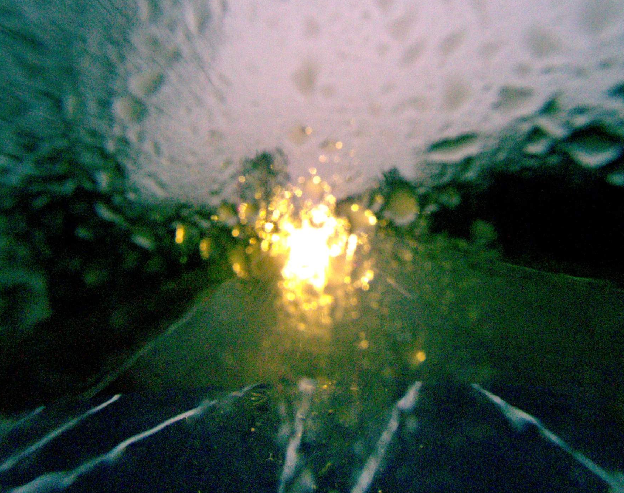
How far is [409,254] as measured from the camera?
524 inches

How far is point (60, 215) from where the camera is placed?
6.68 metres

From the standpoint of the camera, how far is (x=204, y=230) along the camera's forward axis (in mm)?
14970

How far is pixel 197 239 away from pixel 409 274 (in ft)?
29.0

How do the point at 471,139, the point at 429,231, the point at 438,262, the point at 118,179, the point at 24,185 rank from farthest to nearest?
the point at 429,231, the point at 471,139, the point at 438,262, the point at 118,179, the point at 24,185

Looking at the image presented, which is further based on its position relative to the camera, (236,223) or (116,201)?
(236,223)

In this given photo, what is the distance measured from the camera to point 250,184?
123 ft

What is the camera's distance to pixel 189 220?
14199mm

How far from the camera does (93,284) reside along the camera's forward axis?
25.1 feet

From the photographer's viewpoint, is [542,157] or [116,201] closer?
[116,201]

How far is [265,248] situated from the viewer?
18070 millimetres

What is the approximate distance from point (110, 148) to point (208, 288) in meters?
4.26

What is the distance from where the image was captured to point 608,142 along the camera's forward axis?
1162cm

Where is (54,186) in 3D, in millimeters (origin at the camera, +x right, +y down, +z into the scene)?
(-5598, -1322, 6892)

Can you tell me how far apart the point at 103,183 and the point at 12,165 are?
1.77 m

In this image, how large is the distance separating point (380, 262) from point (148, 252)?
750cm

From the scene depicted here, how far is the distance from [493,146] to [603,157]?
360 inches

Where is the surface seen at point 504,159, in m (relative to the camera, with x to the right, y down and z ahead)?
(12.24, -5.53, 20.21)

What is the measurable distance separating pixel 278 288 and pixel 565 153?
13.2 metres

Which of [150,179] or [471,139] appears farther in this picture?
[471,139]

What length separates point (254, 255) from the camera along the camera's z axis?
47.5 ft

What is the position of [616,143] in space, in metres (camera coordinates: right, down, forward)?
(11.18, -3.78, 11.64)

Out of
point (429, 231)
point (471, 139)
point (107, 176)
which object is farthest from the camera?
point (429, 231)
